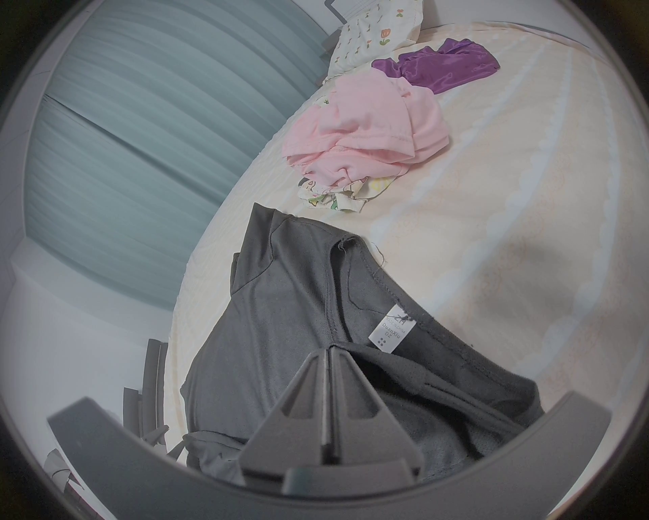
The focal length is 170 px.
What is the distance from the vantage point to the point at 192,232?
1.383 meters

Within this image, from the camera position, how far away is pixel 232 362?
225 mm

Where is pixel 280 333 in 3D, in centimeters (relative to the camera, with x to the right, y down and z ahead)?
(-4.8, 8.1, 18.2)

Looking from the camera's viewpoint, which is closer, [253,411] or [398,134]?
[398,134]

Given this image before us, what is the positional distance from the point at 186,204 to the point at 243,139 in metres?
0.718

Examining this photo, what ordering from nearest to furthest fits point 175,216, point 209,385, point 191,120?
1. point 209,385
2. point 191,120
3. point 175,216

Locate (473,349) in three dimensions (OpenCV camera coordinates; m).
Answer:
(0.090, 0.053, 0.078)

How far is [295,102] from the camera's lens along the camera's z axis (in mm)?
1033

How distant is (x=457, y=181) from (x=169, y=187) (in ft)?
5.710

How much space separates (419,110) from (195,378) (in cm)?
59.4

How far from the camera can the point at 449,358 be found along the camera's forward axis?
0.082 meters

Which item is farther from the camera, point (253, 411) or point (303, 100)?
point (303, 100)

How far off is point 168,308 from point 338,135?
2.759 meters

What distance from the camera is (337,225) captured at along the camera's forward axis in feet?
0.637

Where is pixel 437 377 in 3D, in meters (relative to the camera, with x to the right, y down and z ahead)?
(0.066, 0.068, 0.079)

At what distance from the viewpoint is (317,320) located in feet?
0.502

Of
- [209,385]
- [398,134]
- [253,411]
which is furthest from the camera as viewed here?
[209,385]

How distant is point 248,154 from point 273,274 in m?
1.354

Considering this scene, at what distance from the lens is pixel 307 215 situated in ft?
0.814

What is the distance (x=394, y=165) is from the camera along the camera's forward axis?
0.154 meters

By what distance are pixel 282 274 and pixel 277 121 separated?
4.597ft

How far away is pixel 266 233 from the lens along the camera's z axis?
26.7 cm

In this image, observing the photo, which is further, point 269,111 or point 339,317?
point 269,111
